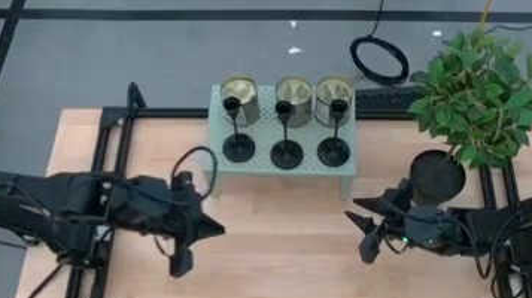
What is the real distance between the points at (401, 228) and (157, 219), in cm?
42.0
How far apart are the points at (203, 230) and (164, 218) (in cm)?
8.0
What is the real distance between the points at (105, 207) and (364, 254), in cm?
43.8
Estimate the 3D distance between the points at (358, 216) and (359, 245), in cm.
7.8
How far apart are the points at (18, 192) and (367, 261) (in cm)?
57.4
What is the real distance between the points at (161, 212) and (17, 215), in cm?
28.0
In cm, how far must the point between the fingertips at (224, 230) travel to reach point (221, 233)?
1.6
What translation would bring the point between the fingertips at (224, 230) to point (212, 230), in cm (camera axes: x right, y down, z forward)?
-1.7, -0.3, -2.9
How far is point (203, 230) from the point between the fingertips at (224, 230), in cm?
5.5
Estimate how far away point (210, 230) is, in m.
0.830
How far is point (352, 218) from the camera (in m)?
0.913
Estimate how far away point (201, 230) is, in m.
0.810
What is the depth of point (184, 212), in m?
0.740
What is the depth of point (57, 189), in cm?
69.8
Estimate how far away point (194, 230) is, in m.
0.799
